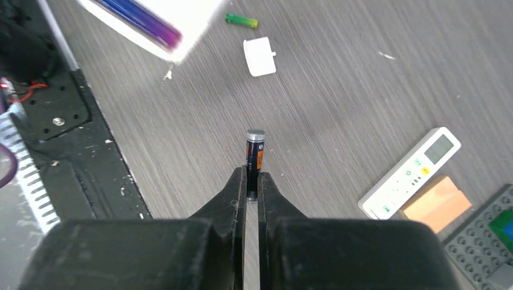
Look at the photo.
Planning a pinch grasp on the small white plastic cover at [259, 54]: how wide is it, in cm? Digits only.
3.9
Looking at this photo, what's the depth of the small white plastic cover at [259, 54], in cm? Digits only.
34.6
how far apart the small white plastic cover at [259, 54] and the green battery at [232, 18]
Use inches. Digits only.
2.3
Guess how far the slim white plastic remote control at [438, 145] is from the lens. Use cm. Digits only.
33.0
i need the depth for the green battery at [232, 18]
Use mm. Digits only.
341
